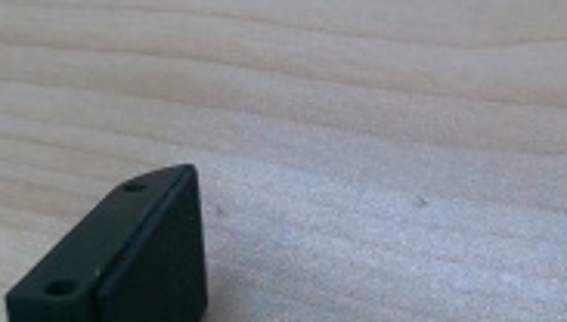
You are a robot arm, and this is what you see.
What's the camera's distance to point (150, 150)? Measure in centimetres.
From the lens, point (150, 150) is about 12.1 cm away.

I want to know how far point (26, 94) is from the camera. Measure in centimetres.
Point (26, 94) lies at roughly 13.0 cm from the camera.

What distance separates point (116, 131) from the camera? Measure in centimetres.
Point (116, 131) sits 12.3 cm from the camera.

